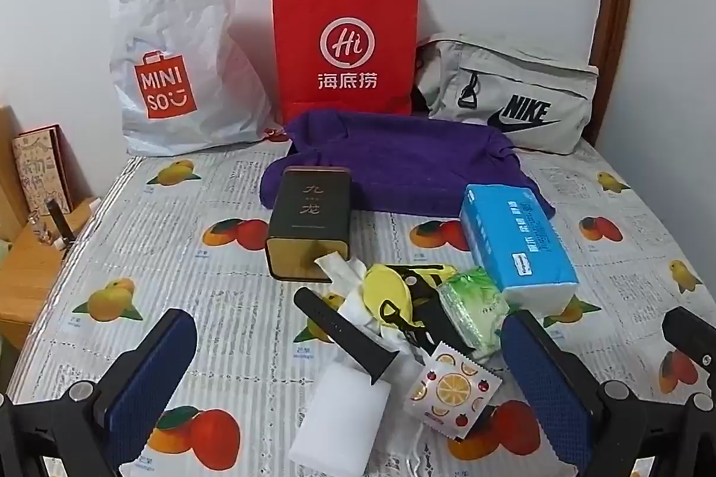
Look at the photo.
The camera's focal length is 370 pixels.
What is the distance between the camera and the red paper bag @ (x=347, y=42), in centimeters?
53.2 cm
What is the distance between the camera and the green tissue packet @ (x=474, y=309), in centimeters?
27.9 cm
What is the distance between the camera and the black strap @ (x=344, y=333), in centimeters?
29.1 cm
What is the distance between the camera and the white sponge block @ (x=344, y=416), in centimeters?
22.5 cm
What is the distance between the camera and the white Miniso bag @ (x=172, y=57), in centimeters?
42.6 cm
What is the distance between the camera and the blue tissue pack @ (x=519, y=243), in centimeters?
33.4 cm
